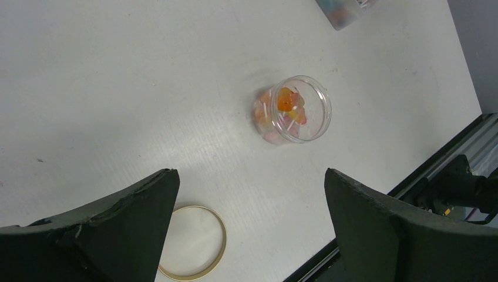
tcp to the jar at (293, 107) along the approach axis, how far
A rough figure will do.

Roughly 16 cm ahead of the tips.

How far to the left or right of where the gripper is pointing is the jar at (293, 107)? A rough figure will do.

Roughly 5 cm to the right for the jar at (293, 107).

